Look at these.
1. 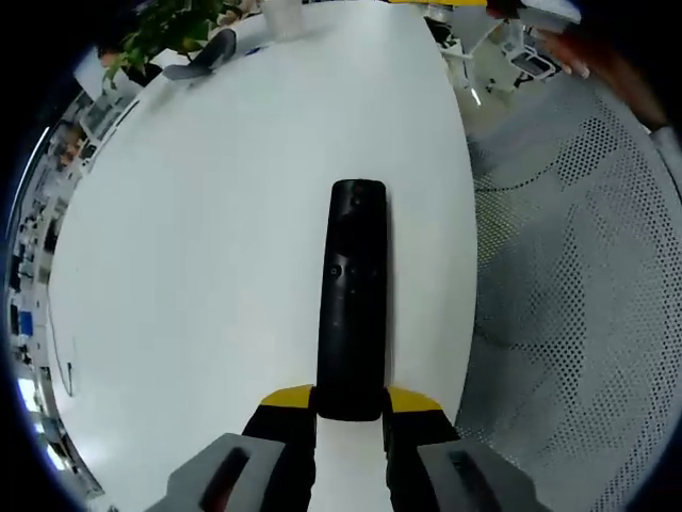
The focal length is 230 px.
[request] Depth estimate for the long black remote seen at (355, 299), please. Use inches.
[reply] 4.6
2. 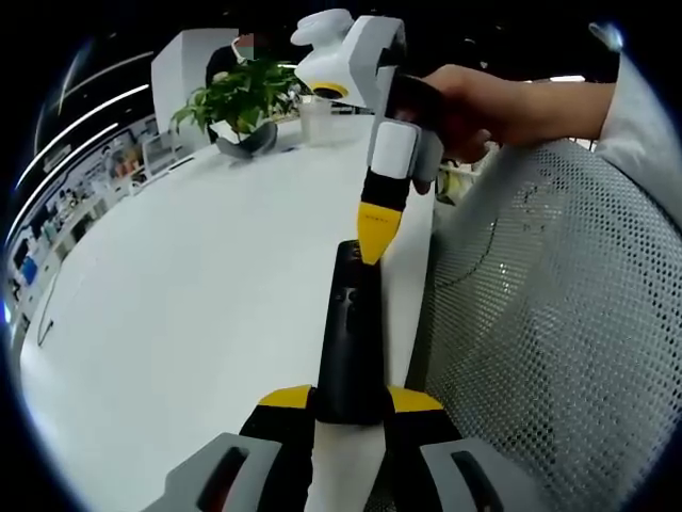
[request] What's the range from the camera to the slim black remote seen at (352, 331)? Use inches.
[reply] 5.3
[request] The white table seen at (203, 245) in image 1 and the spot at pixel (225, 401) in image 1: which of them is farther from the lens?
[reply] white table seen at (203, 245) in image 1
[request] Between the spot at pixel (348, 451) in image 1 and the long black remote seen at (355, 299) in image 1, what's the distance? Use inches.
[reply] 4.3
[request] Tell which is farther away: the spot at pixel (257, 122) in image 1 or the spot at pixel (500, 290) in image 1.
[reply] spot at pixel (257, 122) in image 1
